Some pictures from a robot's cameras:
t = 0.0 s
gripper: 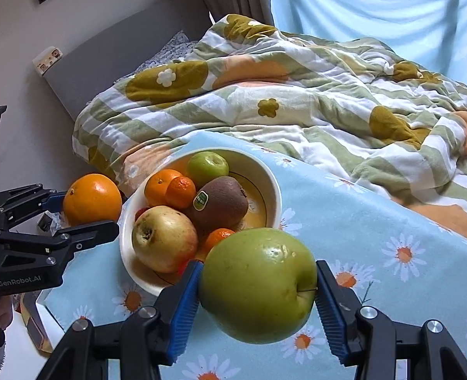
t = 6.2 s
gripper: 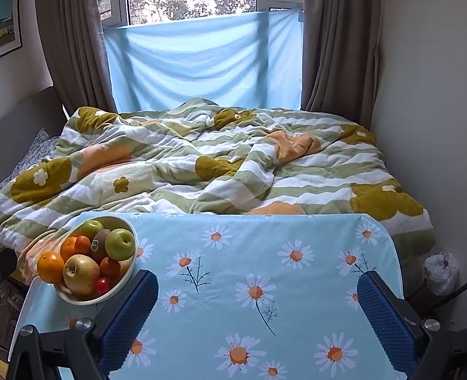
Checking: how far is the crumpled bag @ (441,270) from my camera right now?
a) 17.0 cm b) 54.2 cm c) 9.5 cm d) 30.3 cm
b) 54.2 cm

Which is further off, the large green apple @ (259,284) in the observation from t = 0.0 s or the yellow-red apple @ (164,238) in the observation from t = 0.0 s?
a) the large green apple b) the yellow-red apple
b) the yellow-red apple

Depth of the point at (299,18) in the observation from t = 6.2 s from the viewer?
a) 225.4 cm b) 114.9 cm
b) 114.9 cm

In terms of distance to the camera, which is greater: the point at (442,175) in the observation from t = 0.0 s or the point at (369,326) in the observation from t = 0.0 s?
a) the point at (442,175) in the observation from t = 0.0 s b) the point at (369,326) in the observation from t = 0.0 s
a) the point at (442,175) in the observation from t = 0.0 s

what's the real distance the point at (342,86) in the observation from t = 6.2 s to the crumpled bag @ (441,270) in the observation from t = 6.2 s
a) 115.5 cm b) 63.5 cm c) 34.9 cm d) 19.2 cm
a) 115.5 cm

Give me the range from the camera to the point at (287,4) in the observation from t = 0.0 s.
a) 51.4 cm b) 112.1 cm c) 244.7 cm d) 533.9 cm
b) 112.1 cm

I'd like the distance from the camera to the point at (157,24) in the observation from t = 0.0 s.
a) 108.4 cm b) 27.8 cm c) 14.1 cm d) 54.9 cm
a) 108.4 cm

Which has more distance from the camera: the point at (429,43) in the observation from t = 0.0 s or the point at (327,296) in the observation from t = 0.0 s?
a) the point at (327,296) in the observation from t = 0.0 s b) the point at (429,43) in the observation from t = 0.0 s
b) the point at (429,43) in the observation from t = 0.0 s

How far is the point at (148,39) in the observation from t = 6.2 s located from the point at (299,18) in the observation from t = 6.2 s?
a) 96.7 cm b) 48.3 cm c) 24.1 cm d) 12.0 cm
a) 96.7 cm

